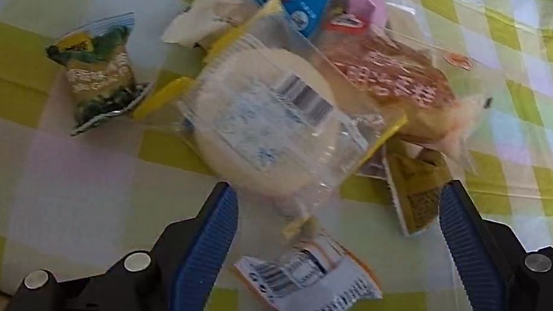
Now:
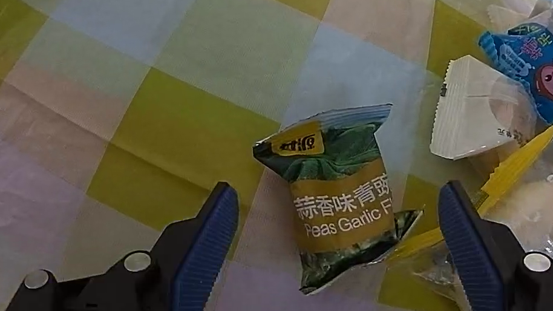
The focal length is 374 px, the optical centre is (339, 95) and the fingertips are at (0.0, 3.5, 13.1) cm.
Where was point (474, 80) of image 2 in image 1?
out of view
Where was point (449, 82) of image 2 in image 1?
[193, 3]
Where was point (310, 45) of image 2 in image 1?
out of view
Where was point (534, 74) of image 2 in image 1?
out of view
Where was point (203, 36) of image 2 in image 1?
out of view
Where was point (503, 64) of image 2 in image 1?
out of view
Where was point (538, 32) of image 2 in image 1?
out of view
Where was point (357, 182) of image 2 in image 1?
[107, 62]
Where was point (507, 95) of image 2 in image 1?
out of view
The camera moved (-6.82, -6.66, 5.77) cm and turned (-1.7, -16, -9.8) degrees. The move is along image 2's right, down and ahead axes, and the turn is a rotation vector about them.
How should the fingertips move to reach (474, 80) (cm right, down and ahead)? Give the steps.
In image 1: out of view, so can't triangulate
Estimated depth ≈ 16.1 cm
Right of the camera ≈ 6.1 cm
Down from the camera ≈ -0.7 cm
From the fingertips = (right, down, depth) - fingertips = (6.1, -0.7, 16.1) - (0.0, 3.5, 13.1) = (6.1, -4.2, 3.0) cm
Would the fingertips close on that exact spot? no
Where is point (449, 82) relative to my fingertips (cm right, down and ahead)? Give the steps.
In image 1: (193, 3)
Lens distortion: too large to triangulate
Estimated depth ≈ 17.0 cm
Right of the camera = (x - centre x) · depth / focal length = (449 - 339) · 17.0 / 374 = 5.0 cm
Down from the camera = (y - centre y) · depth / focal length = (82 - 95) · 17.0 / 374 = -0.6 cm
From the fingertips = (right, down, depth) - fingertips = (5.0, -0.6, 17.0) - (0.0, 3.5, 13.1) = (5.0, -4.1, 3.9) cm
Would the fingertips close on that exact spot? no
